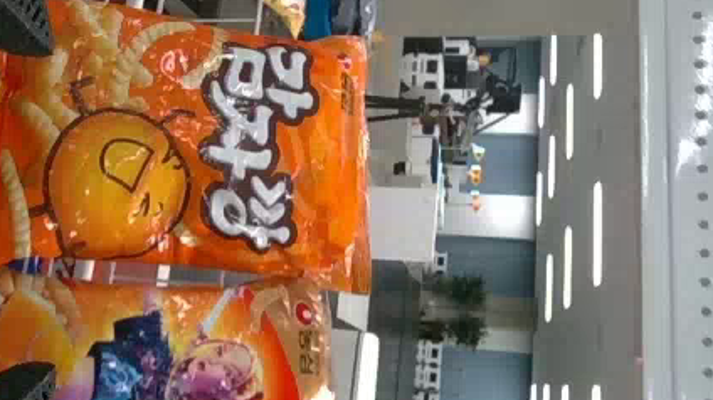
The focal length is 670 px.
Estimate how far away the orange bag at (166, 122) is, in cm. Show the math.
Physical size ~ 13.7 cm
Opposite edges: (161, 263), (171, 18)
Size in the image = sqrt((171 - 161)**2 + (263 - 18)**2) = 245 px
Distance = focal length * physical size / size in the image = 670 * 13.7 / 245 = 37.5 cm
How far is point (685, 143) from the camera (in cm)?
37.9
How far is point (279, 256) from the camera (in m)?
0.390
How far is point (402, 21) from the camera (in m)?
2.347
